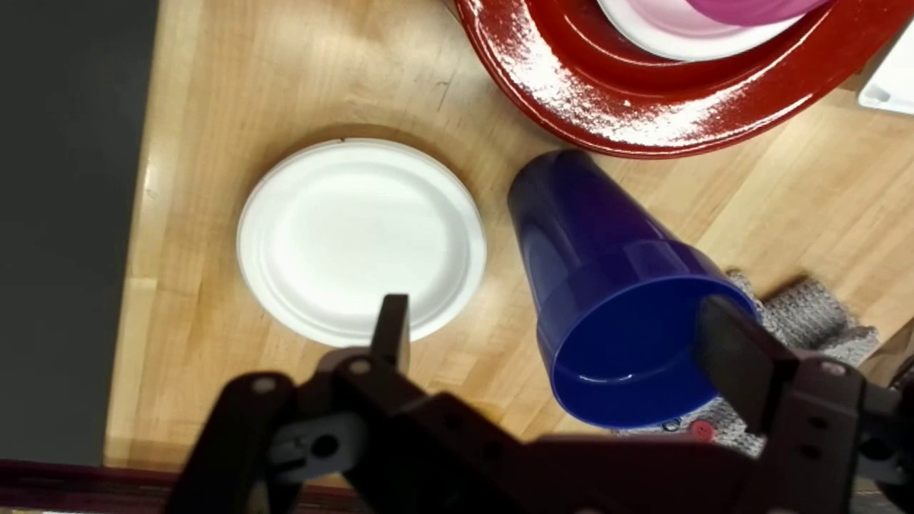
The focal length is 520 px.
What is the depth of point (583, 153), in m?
0.32
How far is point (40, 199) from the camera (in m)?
1.01
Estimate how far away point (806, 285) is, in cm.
39.5
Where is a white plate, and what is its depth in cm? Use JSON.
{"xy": [357, 243], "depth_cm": 33.5}
